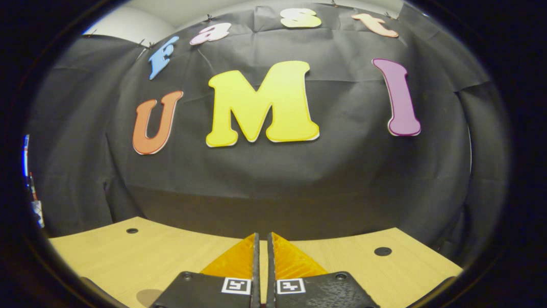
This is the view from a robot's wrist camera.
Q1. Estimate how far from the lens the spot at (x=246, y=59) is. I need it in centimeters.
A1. 51.3 centimeters

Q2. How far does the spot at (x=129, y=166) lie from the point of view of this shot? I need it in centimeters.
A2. 55.5 centimeters

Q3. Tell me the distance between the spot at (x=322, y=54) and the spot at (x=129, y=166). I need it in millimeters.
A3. 993 millimeters

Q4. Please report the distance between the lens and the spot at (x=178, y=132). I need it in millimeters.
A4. 532 millimeters

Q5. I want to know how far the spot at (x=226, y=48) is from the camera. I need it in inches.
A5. 21.3 inches

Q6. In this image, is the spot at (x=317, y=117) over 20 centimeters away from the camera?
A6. yes

